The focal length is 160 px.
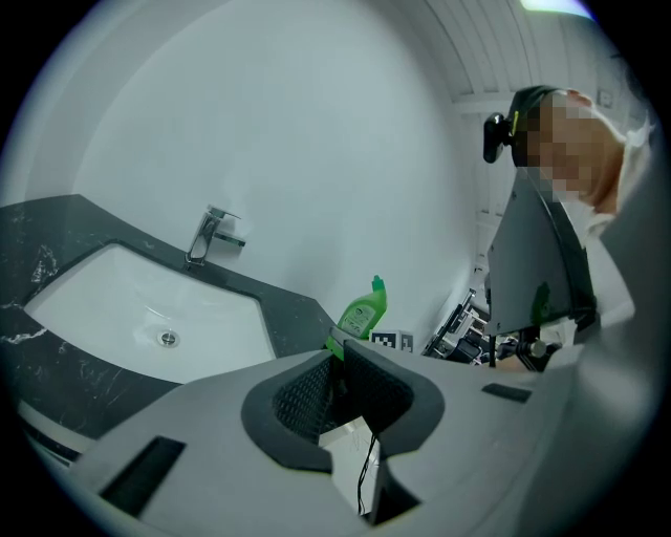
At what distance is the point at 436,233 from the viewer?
121.4 cm

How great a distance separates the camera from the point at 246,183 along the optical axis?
41.1 centimetres

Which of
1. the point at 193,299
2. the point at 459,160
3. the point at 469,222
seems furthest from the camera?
the point at 469,222

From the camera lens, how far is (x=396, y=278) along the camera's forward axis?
1.088 meters

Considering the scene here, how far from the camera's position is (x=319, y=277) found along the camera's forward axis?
704mm

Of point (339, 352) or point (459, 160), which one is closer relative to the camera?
point (339, 352)

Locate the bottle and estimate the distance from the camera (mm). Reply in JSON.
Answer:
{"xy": [361, 312], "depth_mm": 378}

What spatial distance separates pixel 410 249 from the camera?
1.049 m

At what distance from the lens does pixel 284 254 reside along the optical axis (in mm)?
574

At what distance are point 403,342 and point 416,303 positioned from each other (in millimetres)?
1357

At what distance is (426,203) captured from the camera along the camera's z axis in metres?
0.971

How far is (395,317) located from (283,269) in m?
1.136

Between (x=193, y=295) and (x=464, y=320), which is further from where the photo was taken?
(x=464, y=320)

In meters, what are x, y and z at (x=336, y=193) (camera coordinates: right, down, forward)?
(-0.004, -0.288, 0.591)

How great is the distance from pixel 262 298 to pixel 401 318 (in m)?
1.349

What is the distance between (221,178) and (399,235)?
912 millimetres

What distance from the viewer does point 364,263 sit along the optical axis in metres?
0.836

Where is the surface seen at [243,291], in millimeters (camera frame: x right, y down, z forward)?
(-270, 71, 419)
